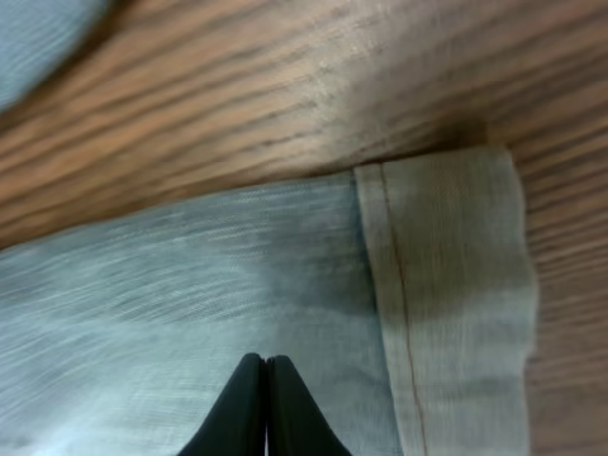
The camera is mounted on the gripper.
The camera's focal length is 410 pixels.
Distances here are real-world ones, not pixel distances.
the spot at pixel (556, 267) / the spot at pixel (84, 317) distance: 15.0 cm
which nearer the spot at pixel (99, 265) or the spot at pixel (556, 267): The spot at pixel (556, 267)
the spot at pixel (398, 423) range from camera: 13.1 cm
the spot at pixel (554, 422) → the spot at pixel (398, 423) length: 4.3 cm
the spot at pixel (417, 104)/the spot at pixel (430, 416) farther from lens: The spot at pixel (430, 416)
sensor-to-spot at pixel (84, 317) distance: 14.2 cm
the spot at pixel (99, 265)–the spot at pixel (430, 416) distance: 11.7 cm
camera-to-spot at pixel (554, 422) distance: 12.5 cm
